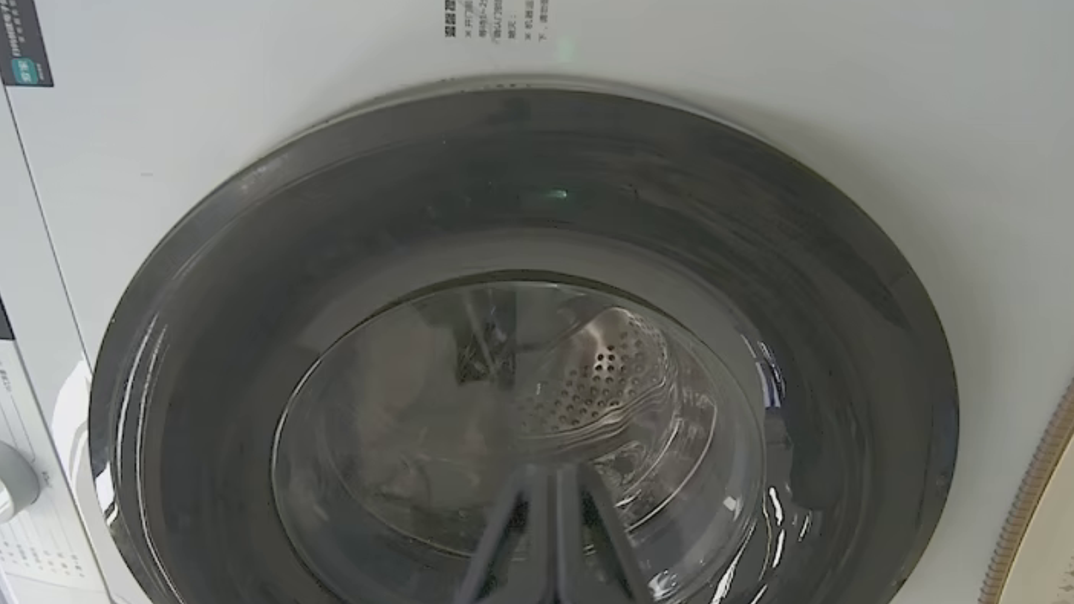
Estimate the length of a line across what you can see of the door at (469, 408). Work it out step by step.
True size ≈ 41.6 cm
Endpoints: (97, 432), (954, 377)
Apparent size = √((954 − 97)² + (432 − 377)²) = 859 px
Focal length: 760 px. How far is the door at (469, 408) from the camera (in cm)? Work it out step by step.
Depth = focal length × true size / apparent size = 760 × 41.6 / 859 = 36.8 cm
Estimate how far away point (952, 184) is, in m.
0.356
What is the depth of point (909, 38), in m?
0.322
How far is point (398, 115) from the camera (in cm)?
30.1
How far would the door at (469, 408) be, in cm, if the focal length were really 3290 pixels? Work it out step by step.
Depth = focal length × true size / apparent size = 3290 × 41.6 / 859 = 159.3 cm
